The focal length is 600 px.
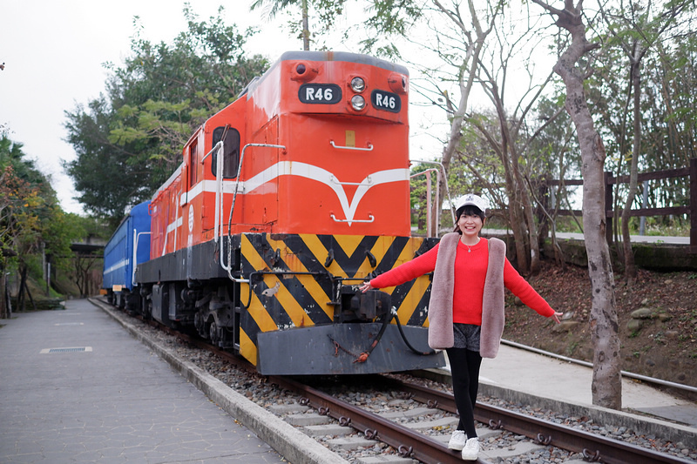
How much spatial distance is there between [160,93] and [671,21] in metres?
17.9

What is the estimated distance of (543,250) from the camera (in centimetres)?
1250

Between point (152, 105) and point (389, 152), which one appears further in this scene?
point (152, 105)

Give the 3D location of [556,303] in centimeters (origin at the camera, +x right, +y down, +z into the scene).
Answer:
(364, 125, 1053)

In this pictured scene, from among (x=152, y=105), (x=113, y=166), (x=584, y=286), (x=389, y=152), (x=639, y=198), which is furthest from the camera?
(x=113, y=166)

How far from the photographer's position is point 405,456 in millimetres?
4039

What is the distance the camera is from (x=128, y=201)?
2984 centimetres

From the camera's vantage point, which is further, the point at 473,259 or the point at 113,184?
the point at 113,184

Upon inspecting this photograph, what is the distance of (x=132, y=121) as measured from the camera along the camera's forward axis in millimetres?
25047

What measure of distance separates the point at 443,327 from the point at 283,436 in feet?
4.65

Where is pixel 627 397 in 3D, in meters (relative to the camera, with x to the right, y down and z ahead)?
(2.94, 1.74, 6.33)

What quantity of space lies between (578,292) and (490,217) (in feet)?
15.5

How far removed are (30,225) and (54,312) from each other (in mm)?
5579

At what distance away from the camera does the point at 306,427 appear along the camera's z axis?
4.89 metres

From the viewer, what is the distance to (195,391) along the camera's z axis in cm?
661

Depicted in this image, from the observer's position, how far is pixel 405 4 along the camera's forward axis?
31.5 ft

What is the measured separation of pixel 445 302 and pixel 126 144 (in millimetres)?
26118

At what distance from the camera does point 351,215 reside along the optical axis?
253 inches

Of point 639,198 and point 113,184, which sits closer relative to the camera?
point 639,198

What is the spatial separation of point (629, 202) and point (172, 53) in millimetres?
16746

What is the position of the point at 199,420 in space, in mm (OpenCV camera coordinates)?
(-1310, 1650, 5270)

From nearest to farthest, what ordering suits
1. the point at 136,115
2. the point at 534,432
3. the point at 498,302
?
1. the point at 498,302
2. the point at 534,432
3. the point at 136,115

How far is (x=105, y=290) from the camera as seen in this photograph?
33531mm
